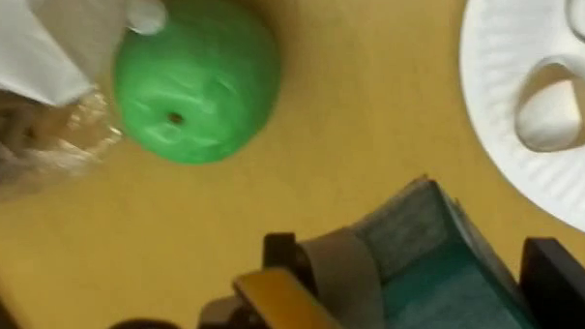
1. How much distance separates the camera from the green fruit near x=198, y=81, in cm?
32.0 cm
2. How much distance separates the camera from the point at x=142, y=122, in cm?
33.3 cm
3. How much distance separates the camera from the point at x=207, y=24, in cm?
32.6 cm
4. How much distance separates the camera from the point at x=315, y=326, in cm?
11.1 cm
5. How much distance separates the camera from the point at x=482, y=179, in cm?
38.1 cm
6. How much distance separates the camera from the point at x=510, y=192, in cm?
38.2 cm
